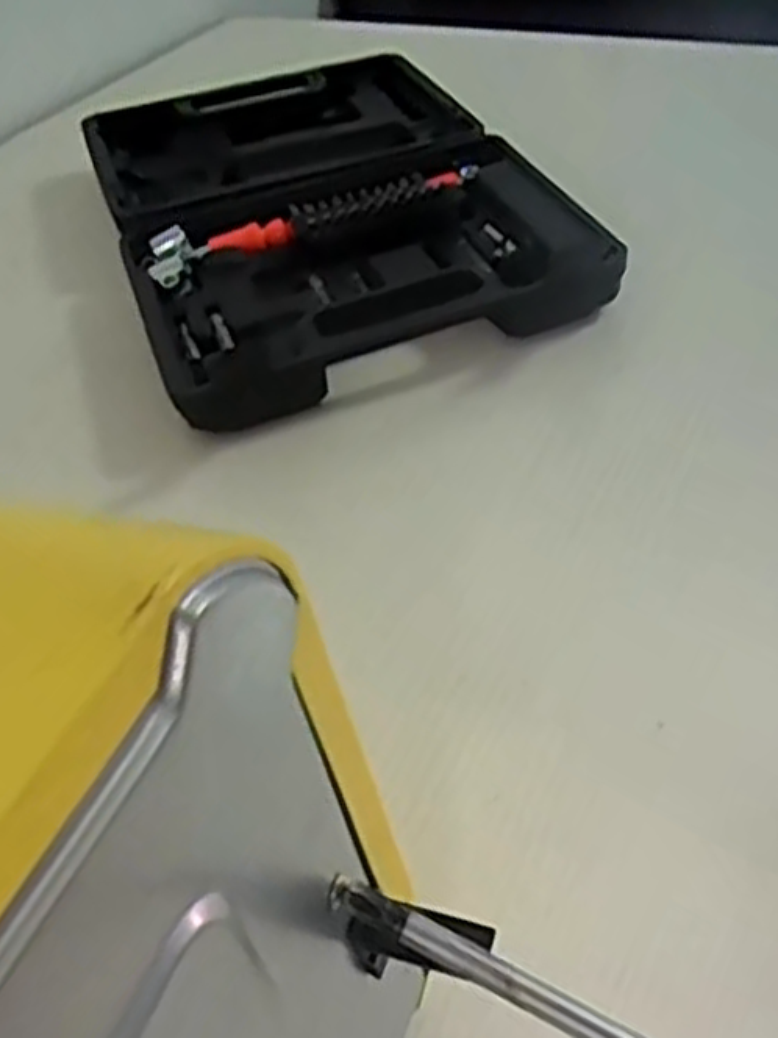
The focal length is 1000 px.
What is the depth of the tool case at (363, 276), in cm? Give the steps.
Endpoints: (167, 388), (625, 244)
Actual size ~ 26.5 cm
Size in pixels = sqrt((625 - 167)**2 + (388 - 244)**2) = 480 px
Distance from the camera = focal length * actual size / size in pixels = 1000 * 26.5 / 480 = 55.2 cm
